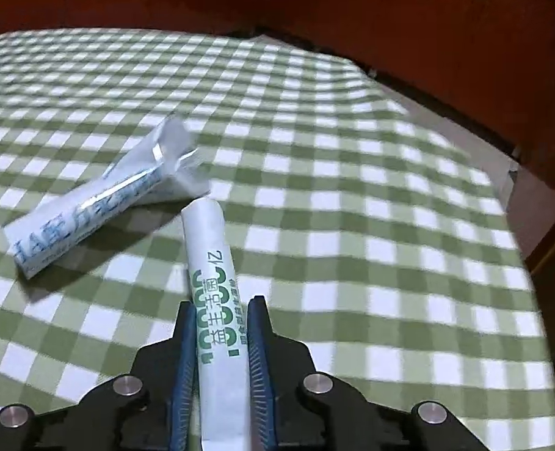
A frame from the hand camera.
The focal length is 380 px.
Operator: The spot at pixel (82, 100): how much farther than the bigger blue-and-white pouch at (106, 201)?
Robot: 11.0 cm.
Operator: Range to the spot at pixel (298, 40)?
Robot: 176.9 cm.
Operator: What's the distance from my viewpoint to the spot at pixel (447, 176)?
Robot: 22.7 cm.
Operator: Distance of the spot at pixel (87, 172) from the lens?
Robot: 19.2 cm.
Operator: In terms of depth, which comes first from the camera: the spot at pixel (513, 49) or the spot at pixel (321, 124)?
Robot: The spot at pixel (321, 124).
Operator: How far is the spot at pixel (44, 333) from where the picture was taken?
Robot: 12.7 cm.
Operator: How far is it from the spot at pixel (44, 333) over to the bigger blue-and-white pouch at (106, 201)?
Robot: 6.2 cm.
